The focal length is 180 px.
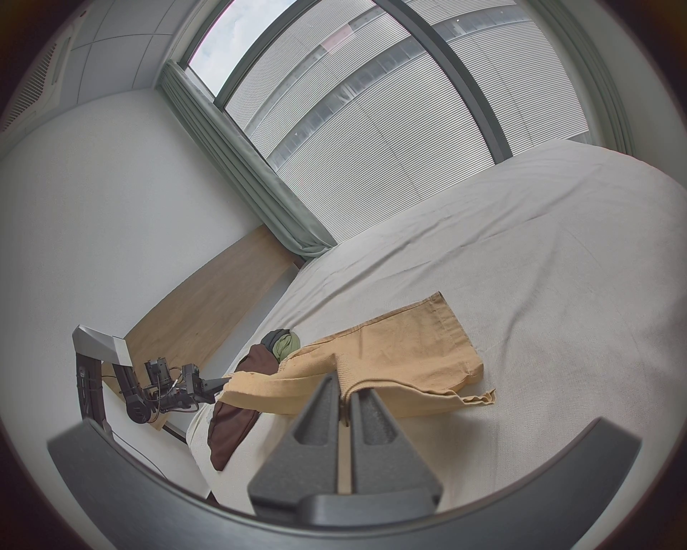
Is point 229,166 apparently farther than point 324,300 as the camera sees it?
Yes

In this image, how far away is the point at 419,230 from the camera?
70.6cm

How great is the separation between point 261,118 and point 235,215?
75.9 centimetres

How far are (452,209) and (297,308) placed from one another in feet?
2.647

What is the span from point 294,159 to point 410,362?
139.4cm

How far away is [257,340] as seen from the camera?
82.8 cm

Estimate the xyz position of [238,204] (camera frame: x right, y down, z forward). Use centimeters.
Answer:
(-82.4, -56.1, 129.1)

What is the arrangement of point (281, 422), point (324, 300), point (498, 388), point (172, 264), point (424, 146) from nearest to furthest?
point (498, 388) → point (281, 422) → point (324, 300) → point (172, 264) → point (424, 146)

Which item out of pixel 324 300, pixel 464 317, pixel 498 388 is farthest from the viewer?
pixel 324 300

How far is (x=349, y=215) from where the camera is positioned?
1308mm

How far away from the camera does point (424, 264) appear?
508mm

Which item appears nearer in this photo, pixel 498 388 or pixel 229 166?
pixel 498 388

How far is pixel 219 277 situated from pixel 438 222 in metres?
1.182

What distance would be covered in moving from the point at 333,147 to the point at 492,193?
0.971 meters

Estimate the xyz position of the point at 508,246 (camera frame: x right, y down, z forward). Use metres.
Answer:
(0.385, -0.069, 0.338)

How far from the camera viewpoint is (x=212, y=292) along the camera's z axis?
0.930 meters

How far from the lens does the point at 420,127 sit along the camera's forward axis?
865 millimetres

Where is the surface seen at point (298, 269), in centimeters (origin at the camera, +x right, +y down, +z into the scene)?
(-37.1, -5.3, 151.8)

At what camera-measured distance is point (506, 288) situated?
0.903 ft

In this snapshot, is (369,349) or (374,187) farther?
(374,187)

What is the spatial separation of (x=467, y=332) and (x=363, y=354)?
8.33 inches

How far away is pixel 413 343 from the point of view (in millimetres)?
328

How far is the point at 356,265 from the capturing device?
0.827 meters
